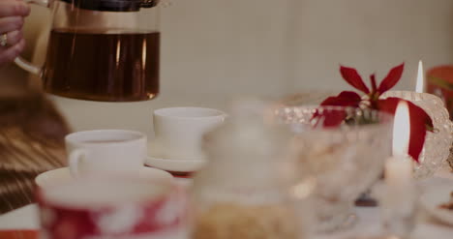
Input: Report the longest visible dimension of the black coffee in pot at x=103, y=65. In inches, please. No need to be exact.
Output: 6
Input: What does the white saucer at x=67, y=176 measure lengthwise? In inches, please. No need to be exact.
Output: 6
